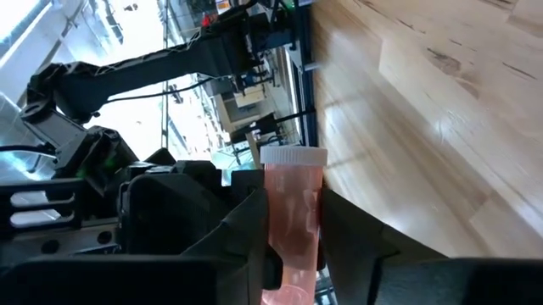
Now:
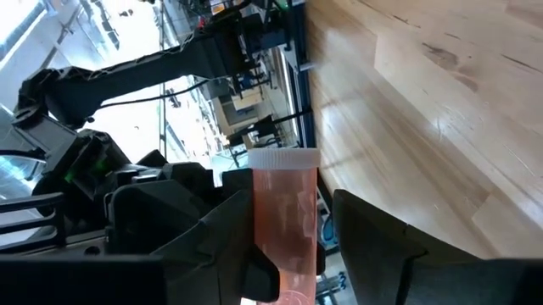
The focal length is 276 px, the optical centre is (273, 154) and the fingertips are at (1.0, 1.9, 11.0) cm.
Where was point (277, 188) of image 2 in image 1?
[285, 185]
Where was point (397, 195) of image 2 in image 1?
[398, 196]
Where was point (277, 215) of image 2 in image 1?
[284, 211]
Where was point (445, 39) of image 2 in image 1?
[449, 45]
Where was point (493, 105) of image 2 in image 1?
[493, 111]
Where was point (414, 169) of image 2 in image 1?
[415, 171]
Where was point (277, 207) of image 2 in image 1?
[284, 203]
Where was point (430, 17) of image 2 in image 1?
[435, 23]
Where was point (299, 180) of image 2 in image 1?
[306, 178]
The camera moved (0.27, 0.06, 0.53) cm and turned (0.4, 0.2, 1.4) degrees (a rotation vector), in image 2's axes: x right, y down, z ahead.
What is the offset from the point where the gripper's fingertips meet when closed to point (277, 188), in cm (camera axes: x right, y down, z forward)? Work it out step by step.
Same point in image 1: (285, 185)
Lens distortion: small
With the camera's turn undone = (285, 185) rotated by (-0.4, -0.2, -1.4) degrees = (285, 187)
Shift in x = 285 - 277 = 8 px, too small to triangulate
Depth by eye ~ 9.8 cm
Right of the camera = (x - centre x) * depth / focal length = (277 - 273) * 9.8 / 276 = 0.1 cm
Down from the camera = (y - centre y) * depth / focal length = (188 - 154) * 9.8 / 276 = 1.2 cm
From the fingertips = (right, down, depth) - fingertips = (0.1, 1.2, 9.8) - (1.0, 1.9, 11.0) = (-0.9, -0.7, -1.2) cm
Would the fingertips close on that exact spot? maybe
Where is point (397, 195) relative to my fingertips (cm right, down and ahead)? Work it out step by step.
Same point in image 1: (398, 196)
Lens distortion: small
With the camera's turn undone = (398, 196) rotated by (-0.4, -0.2, -1.4) degrees = (398, 195)
Shift in x = 398 - 397 = 1 px, too small to triangulate
Depth by eye ~ 31.9 cm
Right of the camera = (x - centre x) * depth / focal length = (397 - 273) * 31.9 / 276 = 14.3 cm
Down from the camera = (y - centre y) * depth / focal length = (195 - 154) * 31.9 / 276 = 4.7 cm
From the fingertips = (right, down, depth) - fingertips = (14.3, 4.7, 31.9) - (1.0, 1.9, 11.0) = (13.3, 2.8, 20.9) cm
Would the fingertips close on that exact spot? no
